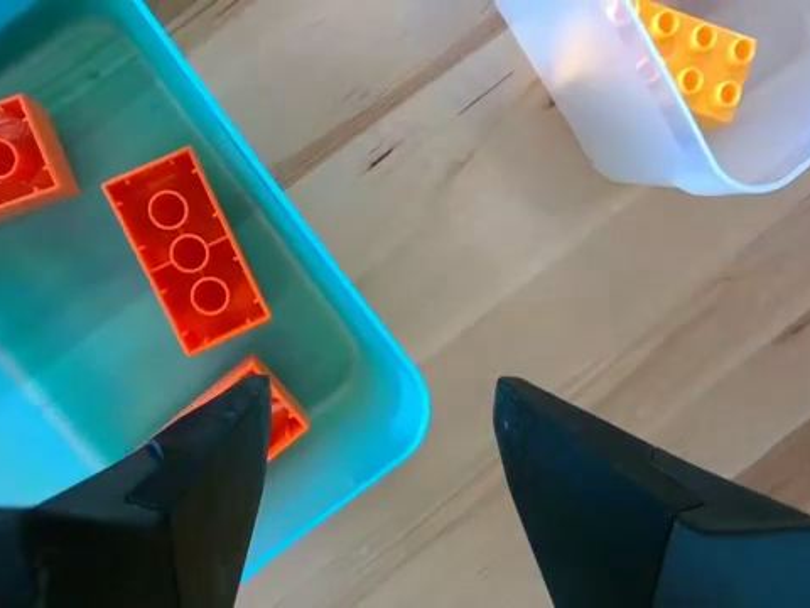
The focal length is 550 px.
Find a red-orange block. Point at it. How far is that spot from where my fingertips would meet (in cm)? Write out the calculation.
Where the fingertips would meet: pixel (393, 405), depth ~ 11.0 cm
Red-orange block: pixel (167, 211), depth ~ 18.5 cm
Forward = object depth - fingertip depth = 18.5 - 11.0 = 7.5 cm
Right of the fingertips ~ -6.9 cm
Down from the fingertips ~ -5.2 cm
Distance = sqrt(forward**2 + right**2 + down**2) = sqrt(7.5**2 + (-6.9)**2 + (-5.2)**2) = 11.4 cm
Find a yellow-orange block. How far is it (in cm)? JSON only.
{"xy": [707, 53], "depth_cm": 20.0}
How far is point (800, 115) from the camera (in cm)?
18.7
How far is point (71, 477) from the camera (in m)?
0.211
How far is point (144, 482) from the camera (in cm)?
6.4
